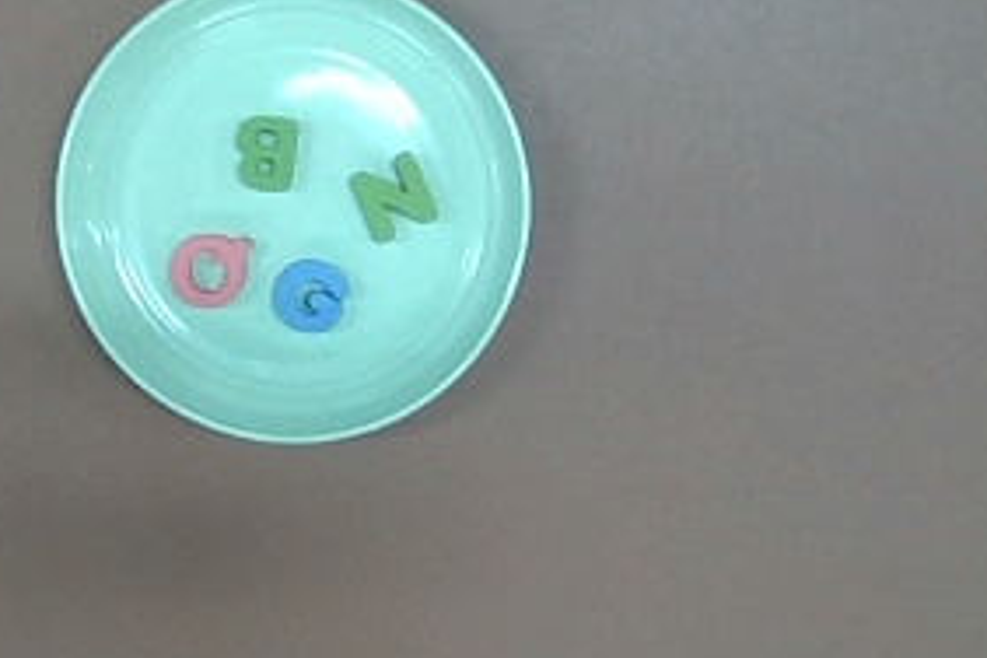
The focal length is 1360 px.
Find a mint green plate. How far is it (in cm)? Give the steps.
Pixel: (295, 194)
Endpoints: (57, 206), (530, 206)
Apparent span = 530 - 57 = 473 px
Actual span ≈ 19.8 cm
Depth = focal length × actual span / apparent span = 1360 × 19.8 / 473 = 56.9 cm
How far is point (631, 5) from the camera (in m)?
0.570
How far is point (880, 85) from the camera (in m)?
0.571
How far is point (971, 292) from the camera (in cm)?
58.4
